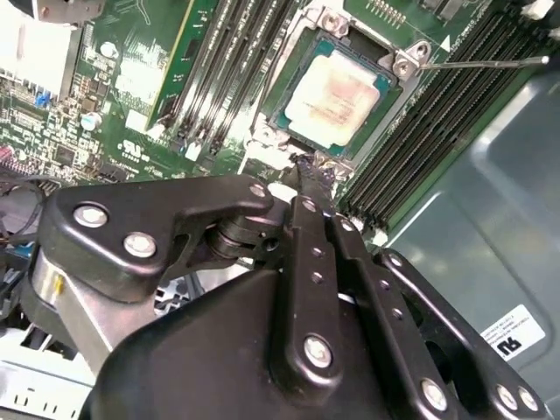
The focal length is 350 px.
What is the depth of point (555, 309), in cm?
13.4
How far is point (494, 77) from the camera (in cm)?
19.0
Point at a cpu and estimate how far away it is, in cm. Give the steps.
Location: (339, 90)
Edge pixels: (308, 139), (356, 62)
Size in pixels = √((356 - 308)² + (139 - 62)²) = 91 px
Physical size ≈ 4.9 cm
Depth = focal length × physical size / size in pixels = 350 × 4.9 / 91 = 18.8 cm
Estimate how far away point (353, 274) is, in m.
0.100
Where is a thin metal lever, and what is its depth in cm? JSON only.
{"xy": [482, 62], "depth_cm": 14.4}
